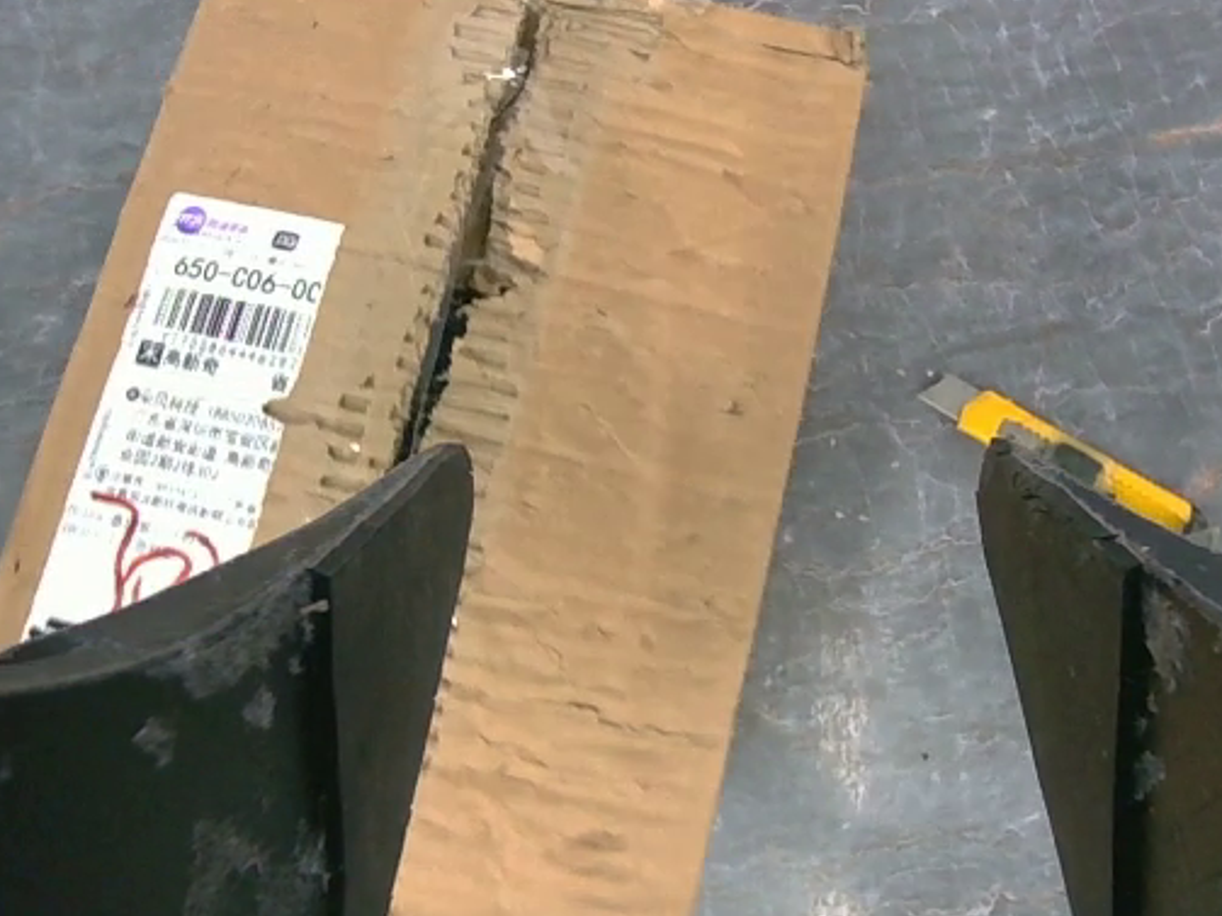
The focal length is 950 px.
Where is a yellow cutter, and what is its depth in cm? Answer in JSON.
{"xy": [982, 414], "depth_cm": 43.1}
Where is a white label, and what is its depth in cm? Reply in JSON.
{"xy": [178, 455], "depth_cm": 23.6}
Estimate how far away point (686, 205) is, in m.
0.254
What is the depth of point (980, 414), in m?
0.431
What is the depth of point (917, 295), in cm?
44.5
